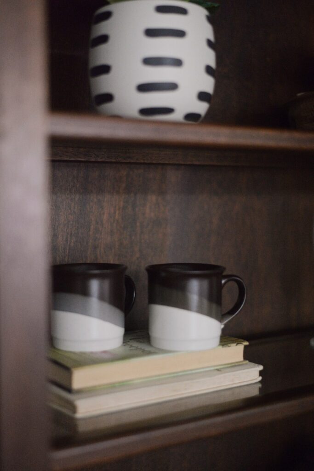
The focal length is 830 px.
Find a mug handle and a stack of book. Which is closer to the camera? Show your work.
Mug handle: pixel (238, 300), depth ≈ 95.6 cm
Stack of book: pixel (142, 376), depth ≈ 85.1 cm
Depths: 85.1 < 95.6
Answer: stack of book
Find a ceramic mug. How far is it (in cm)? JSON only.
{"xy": [189, 305], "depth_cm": 87.7}
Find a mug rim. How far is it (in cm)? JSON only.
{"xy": [186, 268], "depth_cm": 96.0}
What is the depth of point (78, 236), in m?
0.992
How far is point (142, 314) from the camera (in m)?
1.041
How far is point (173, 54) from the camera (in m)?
0.805
